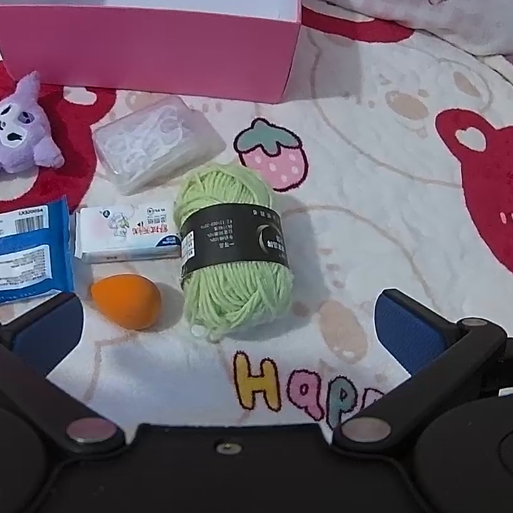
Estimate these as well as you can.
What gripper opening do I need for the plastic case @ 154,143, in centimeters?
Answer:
6.0 cm
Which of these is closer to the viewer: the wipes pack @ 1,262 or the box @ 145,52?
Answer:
The wipes pack
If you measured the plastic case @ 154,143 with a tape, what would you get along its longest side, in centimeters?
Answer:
9.2 cm
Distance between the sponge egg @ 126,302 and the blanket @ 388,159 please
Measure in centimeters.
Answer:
23.9 cm
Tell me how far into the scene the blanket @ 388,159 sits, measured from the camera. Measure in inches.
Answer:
14.7 in
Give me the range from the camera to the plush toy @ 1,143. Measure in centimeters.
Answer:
33.2 cm
